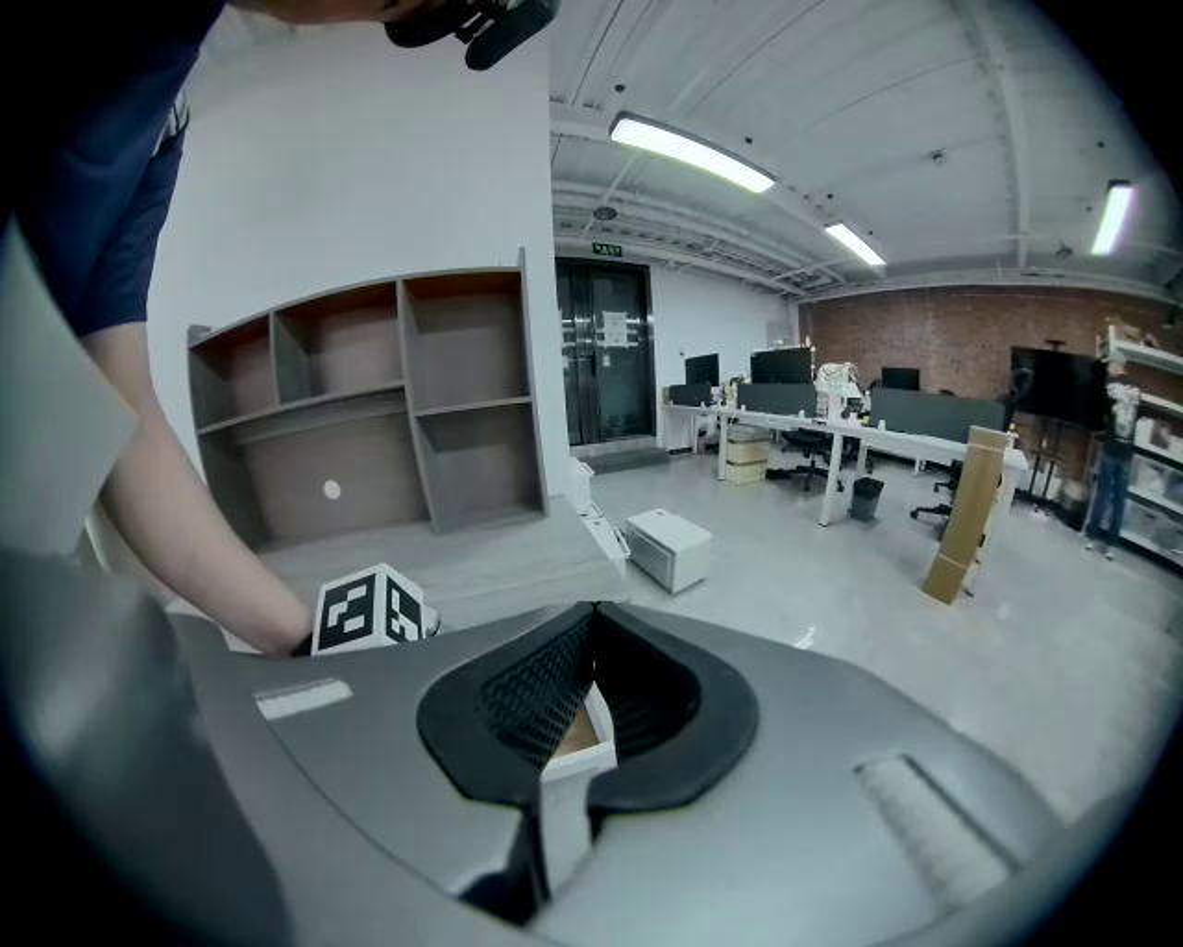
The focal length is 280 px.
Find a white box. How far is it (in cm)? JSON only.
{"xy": [668, 546], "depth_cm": 124.6}
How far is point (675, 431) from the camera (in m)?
3.821
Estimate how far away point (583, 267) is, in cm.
298.2
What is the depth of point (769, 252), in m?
2.643
